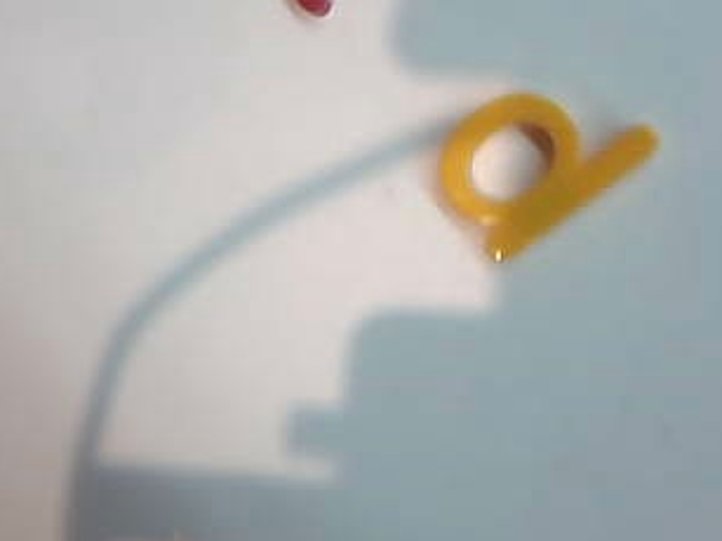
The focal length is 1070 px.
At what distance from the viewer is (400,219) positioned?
0.179 metres

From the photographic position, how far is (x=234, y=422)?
0.188 m

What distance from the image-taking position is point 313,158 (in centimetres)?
18.0

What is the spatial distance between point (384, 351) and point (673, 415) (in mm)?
48

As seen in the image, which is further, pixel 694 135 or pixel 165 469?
pixel 165 469

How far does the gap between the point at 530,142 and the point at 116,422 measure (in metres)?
0.088

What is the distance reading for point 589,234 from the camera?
173 millimetres

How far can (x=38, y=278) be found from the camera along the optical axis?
7.56 inches

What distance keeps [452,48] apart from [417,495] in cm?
7.5

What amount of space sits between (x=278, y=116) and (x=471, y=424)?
61 millimetres

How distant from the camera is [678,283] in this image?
0.172m

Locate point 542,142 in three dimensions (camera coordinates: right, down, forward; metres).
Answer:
(0.029, -0.021, 0.172)

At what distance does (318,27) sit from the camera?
6.99 inches

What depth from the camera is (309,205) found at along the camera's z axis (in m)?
0.181

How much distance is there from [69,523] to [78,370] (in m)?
0.028

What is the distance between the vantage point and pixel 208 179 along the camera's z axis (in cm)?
18.4

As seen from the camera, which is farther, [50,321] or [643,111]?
[50,321]

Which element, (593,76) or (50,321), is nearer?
(593,76)

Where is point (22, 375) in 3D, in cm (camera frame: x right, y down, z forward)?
(-6.1, 1.9, 19.5)

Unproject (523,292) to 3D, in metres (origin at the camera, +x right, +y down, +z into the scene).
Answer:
(0.027, 0.004, 0.176)
